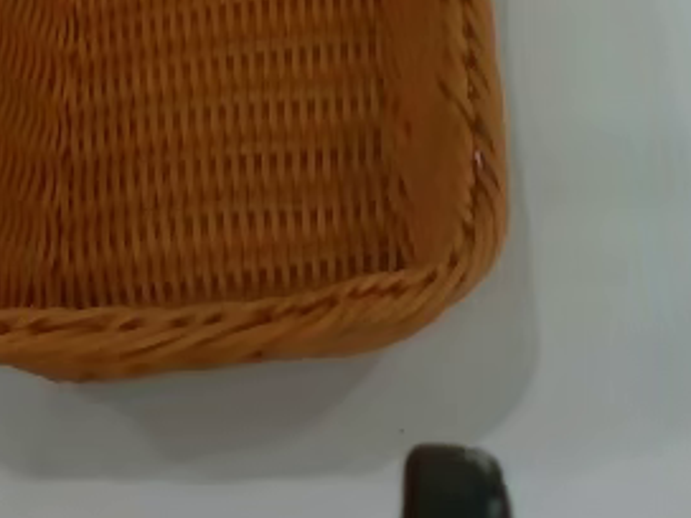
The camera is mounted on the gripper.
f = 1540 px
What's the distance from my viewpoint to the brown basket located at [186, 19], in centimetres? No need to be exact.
Approx. 56 cm
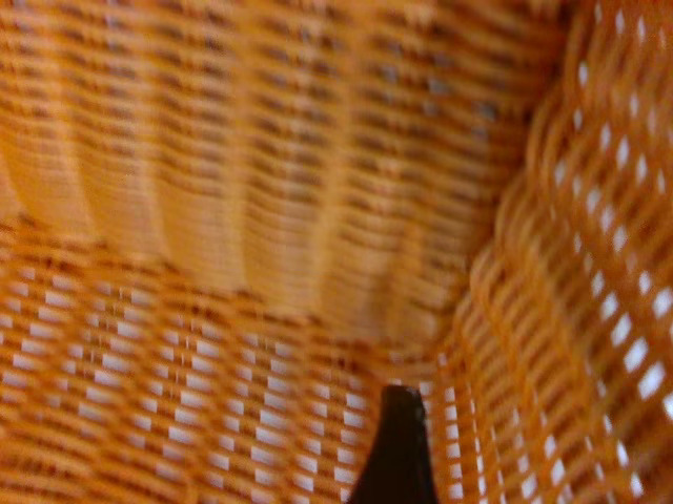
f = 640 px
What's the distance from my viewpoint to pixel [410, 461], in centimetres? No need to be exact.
Approx. 10 cm
